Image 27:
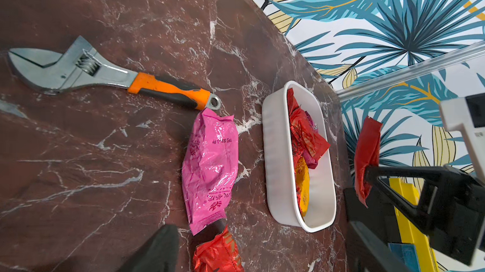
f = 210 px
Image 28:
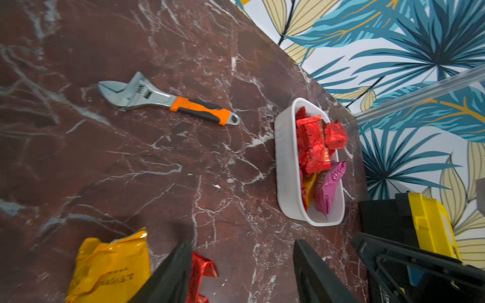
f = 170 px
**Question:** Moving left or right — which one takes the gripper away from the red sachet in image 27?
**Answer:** left

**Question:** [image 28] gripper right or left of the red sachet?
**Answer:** left

